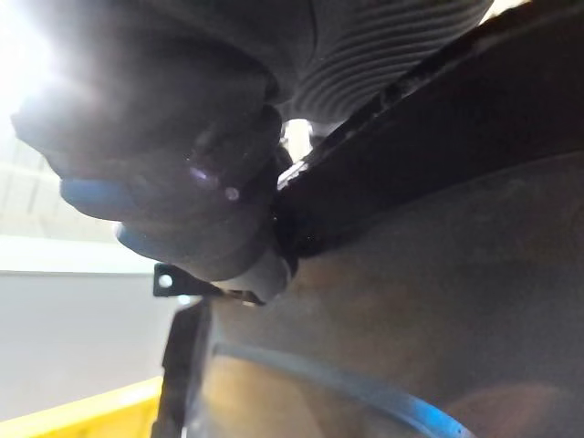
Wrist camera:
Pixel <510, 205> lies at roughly seven centimetres from the camera.
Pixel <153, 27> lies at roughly five centimetres from the camera.
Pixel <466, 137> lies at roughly six centimetres from the camera.
